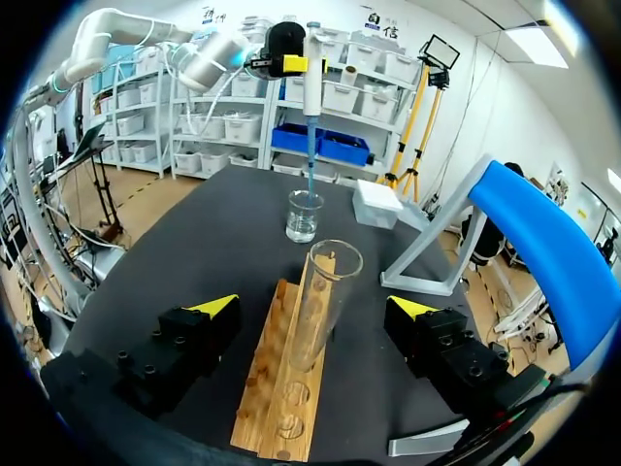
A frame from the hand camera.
Looking through the camera, the point at [379, 105] is about 1.4 meters away.
A straight line from the test tube located at [325, 291] to the point at [342, 102] would be 1.7 meters long.
The z-distance from the camera to the point at [419, 75] is 1.2 meters.
Along the camera's viewing axis, the point at [342, 102] is 1.4 meters out.
Straight-line distance, the point at [230, 179] to the point at [419, 75]: 1.7 meters.
Comparing the point at [459, 83] with the test tube located at [325, 291], the object at greater depth is the point at [459, 83].
Seen from the camera, of the point at [432, 169] and the point at [379, 183] the further one is the point at [432, 169].
The camera sees the point at [230, 179] at a depth of 0.6 meters.
